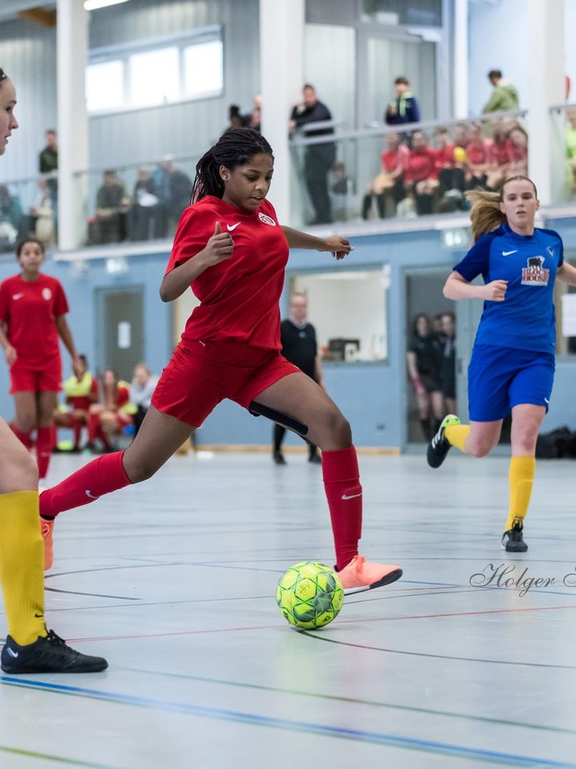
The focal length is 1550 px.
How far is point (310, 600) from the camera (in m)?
5.38
